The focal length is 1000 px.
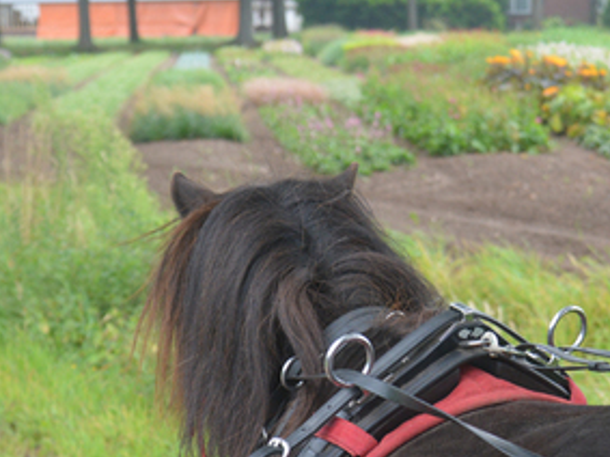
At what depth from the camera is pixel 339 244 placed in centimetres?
234

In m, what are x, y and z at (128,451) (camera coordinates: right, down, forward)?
(-0.81, 1.04, 4.70)

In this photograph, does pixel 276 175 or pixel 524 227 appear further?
pixel 524 227

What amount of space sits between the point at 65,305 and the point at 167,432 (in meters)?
1.99

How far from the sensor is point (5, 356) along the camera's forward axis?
6.02m

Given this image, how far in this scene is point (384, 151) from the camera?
44.6 ft

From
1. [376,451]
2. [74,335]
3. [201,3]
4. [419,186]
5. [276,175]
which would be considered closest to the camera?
[376,451]

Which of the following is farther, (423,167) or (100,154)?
(423,167)

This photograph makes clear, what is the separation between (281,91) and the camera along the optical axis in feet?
61.2

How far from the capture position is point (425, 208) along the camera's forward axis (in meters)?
11.2

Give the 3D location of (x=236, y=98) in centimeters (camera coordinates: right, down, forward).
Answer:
(-124, -240, 1904)

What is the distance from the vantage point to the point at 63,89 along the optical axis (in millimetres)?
23479

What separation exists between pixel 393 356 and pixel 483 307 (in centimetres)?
382

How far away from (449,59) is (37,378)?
17150 millimetres

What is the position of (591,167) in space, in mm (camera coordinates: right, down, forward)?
(3717, -807, 12714)

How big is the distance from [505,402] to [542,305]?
3838 millimetres

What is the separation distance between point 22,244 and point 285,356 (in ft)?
17.6

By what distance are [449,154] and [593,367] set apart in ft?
39.2

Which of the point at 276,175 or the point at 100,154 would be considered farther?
the point at 100,154

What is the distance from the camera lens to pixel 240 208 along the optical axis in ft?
7.88

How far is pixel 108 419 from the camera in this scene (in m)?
5.00

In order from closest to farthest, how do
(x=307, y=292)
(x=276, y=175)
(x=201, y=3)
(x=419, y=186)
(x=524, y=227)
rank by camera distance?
(x=307, y=292) < (x=276, y=175) < (x=524, y=227) < (x=419, y=186) < (x=201, y=3)

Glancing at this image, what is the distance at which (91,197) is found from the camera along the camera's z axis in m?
8.45
